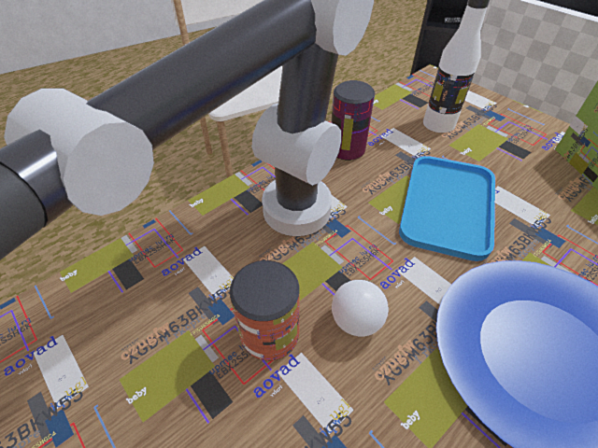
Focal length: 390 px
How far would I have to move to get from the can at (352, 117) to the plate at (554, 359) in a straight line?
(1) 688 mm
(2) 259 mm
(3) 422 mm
(3) 422 mm
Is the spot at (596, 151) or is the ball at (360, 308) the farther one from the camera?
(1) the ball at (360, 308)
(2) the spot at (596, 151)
(2) the spot at (596, 151)
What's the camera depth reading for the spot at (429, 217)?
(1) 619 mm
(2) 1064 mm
(1) 619 mm
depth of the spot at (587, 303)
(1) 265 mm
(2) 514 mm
(2) 514 mm
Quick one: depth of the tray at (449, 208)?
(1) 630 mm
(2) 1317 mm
(1) 630 mm
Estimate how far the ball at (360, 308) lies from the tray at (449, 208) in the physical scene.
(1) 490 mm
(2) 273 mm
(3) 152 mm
(2) 273 mm
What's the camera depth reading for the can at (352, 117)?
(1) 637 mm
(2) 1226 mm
(1) 637 mm
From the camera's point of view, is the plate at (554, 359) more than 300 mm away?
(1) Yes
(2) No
(1) Yes
